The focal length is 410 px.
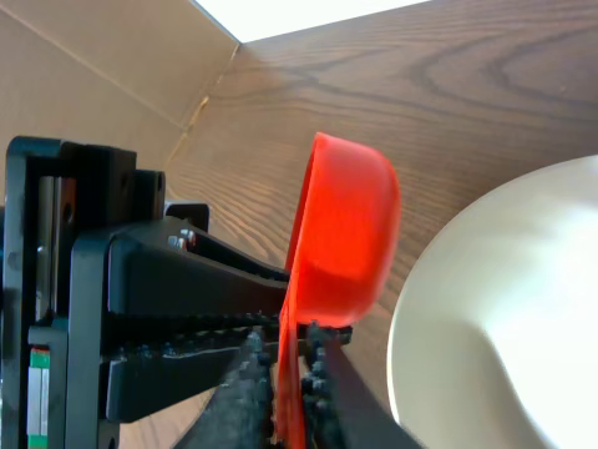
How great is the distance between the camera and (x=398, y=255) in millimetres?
348

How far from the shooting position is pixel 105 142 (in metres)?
0.744

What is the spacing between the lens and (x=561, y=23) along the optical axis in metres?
0.338

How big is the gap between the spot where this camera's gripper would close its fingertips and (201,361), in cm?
2.7

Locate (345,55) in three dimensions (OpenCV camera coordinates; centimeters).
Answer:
(6.2, -22.5, 54.1)

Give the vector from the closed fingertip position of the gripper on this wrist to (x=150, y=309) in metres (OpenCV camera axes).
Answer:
(-0.033, -0.012, 0.008)

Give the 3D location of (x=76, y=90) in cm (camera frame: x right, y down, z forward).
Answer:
(-39.7, -23.9, 69.5)

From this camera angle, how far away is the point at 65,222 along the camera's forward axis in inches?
4.05

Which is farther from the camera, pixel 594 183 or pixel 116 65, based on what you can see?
pixel 116 65

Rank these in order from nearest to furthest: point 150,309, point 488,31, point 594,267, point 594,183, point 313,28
point 150,309, point 594,183, point 594,267, point 488,31, point 313,28

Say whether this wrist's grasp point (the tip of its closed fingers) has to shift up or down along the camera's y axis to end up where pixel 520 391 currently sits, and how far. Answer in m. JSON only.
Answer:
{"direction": "down", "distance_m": 0.051}

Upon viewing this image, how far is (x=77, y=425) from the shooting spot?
102mm

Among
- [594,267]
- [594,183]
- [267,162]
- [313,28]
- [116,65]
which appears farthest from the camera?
[116,65]

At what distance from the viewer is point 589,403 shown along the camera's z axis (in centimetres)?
19.6

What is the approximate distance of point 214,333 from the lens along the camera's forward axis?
0.122 metres

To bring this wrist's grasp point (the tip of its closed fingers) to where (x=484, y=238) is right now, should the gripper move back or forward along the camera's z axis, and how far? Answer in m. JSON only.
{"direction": "forward", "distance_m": 0.115}

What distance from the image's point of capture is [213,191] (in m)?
0.633

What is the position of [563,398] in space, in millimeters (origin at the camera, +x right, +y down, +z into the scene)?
(128, 84, 203)

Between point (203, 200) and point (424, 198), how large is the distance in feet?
1.279

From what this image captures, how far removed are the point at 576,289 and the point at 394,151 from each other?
0.223 meters

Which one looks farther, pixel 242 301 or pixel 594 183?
pixel 594 183

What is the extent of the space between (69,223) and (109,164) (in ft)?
0.068

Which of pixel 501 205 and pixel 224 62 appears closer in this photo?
pixel 501 205

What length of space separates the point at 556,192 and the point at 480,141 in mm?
165

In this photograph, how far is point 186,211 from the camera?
0.192 meters

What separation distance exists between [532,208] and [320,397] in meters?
0.172

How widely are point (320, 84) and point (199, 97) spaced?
35.9 centimetres
